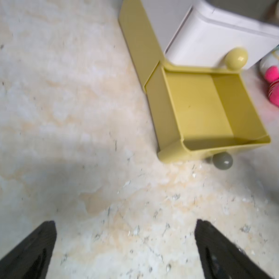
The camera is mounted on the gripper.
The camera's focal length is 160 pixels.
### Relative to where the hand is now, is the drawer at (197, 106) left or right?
Right.

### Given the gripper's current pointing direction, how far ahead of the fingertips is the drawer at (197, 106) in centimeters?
Something like 26.0cm.

